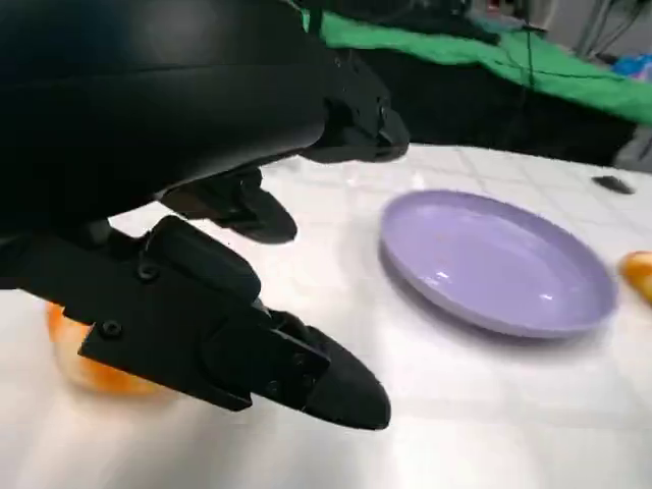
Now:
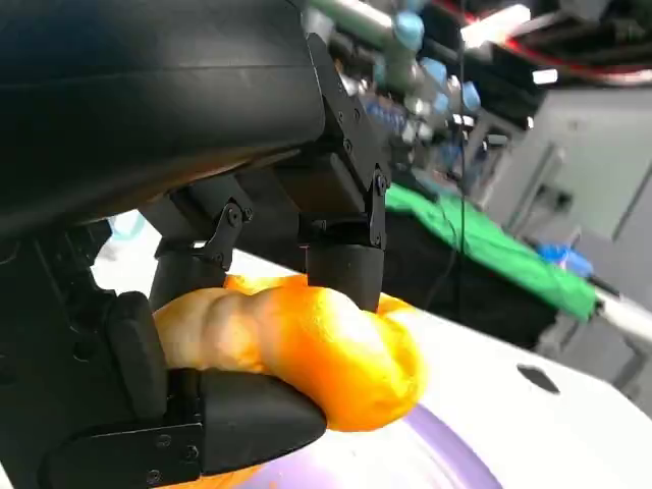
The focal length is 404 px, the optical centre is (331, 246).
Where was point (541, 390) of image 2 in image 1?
[616, 193]
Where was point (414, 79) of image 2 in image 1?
out of view
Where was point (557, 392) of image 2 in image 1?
[633, 193]
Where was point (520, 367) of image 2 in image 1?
[594, 178]
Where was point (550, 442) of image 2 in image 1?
[622, 225]
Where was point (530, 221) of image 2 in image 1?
[604, 32]
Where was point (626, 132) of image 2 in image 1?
out of view
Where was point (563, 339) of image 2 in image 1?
[642, 153]
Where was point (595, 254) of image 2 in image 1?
out of view
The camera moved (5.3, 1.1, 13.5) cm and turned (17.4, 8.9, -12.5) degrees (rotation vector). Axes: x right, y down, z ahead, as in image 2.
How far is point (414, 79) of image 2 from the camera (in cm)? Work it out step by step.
In image 1: out of view, so can't triangulate
Depth by eye ≈ 110.6 cm
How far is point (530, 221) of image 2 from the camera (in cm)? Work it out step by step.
In image 1: (604, 32)
Lens distortion: small
Without the rotation = (604, 32) rotated by (-17.4, -8.9, 12.5) degrees = (524, 227)
Shift in x = 524 - 530 = -6 px, too small to triangulate
Depth by eye ≈ 136.8 cm
